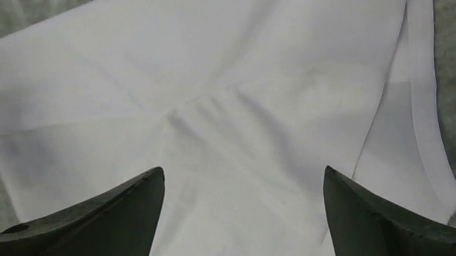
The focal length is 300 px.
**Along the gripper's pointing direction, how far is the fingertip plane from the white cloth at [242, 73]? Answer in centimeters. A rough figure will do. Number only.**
11

